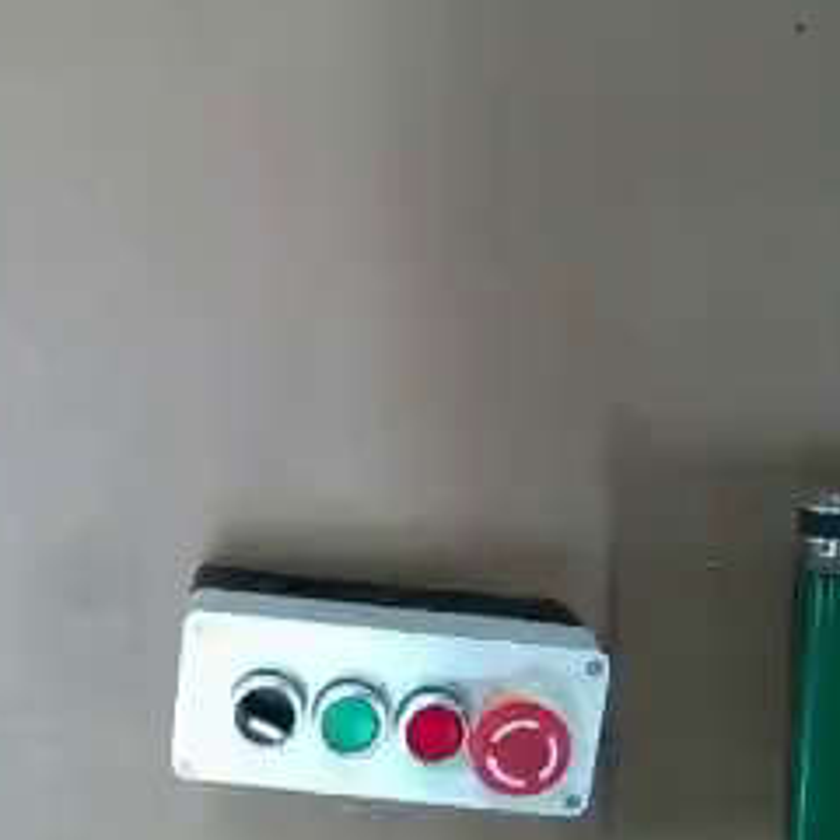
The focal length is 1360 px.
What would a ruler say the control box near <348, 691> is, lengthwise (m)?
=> 0.170
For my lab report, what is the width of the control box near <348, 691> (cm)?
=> 9.0
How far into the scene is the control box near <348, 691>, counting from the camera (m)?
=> 0.532
